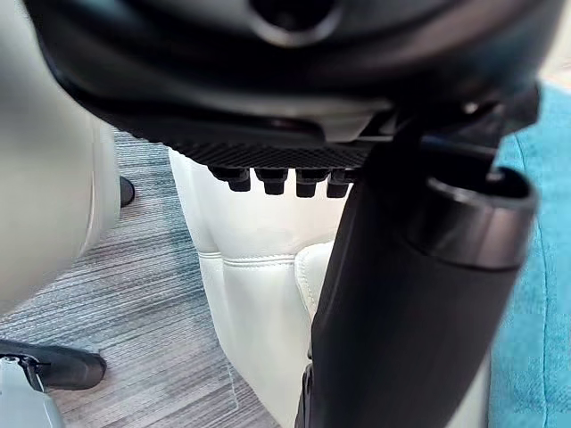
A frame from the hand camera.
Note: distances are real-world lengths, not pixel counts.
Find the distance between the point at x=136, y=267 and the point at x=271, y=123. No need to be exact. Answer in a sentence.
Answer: It comes to 57 cm.
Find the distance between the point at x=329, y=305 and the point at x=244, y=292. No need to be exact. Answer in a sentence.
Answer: It comes to 24 cm.
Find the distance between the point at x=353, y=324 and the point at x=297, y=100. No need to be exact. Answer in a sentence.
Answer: It comes to 5 cm.
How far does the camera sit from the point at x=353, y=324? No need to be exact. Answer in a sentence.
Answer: The point at x=353, y=324 sits about 6 cm away.
